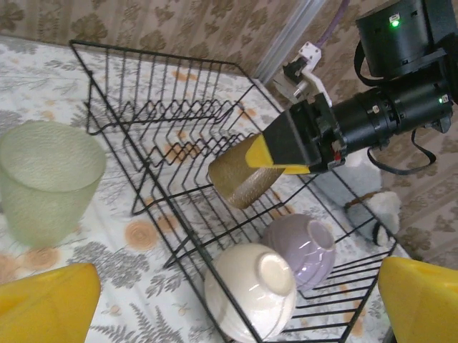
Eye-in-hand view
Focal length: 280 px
> If a person looks straight into the lens, is the pale-green cup at pixel (53, 163) on their left side relative to the amber-brown cup at pixel (240, 184)?
No
> Suppose the camera faces due south. Is the amber-brown cup at pixel (240, 184) on the west or east side of the pale-green cup at pixel (53, 163)?
West
